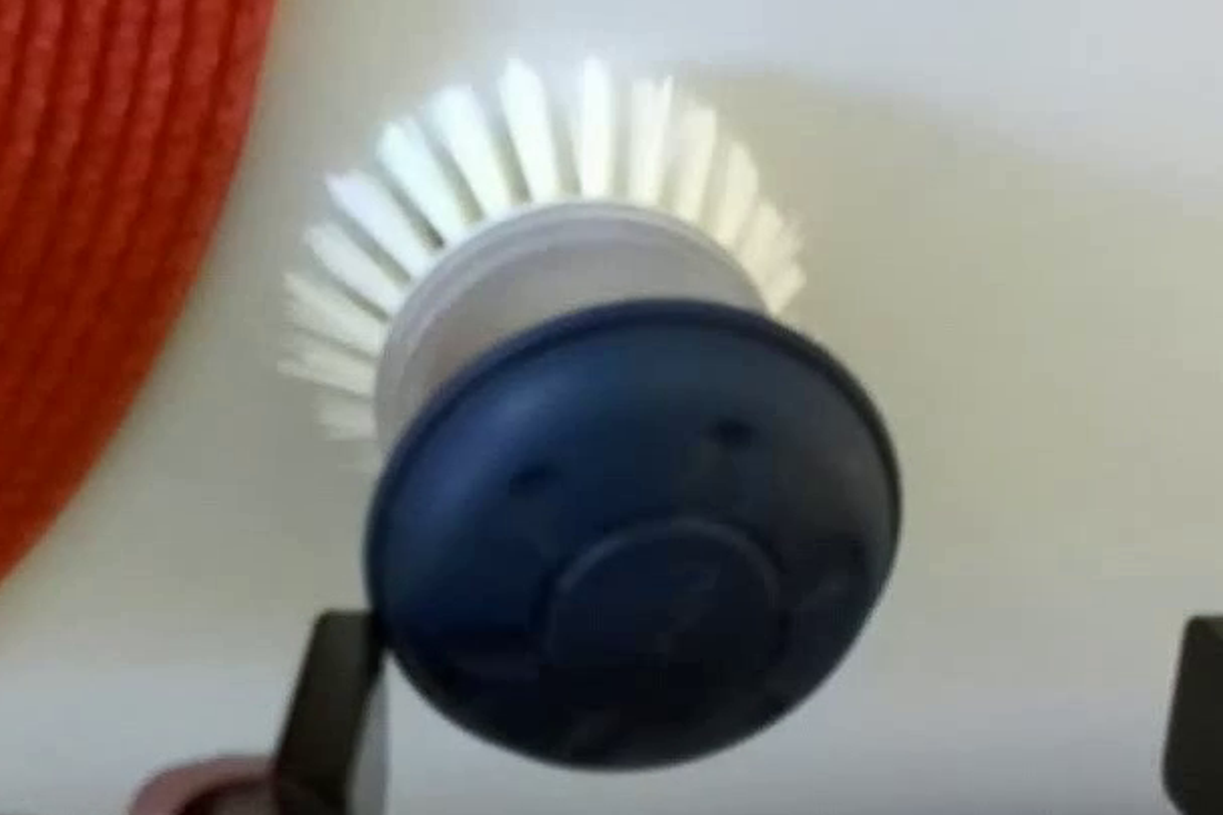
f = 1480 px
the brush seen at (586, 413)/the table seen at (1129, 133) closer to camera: brush
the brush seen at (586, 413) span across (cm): 4.6
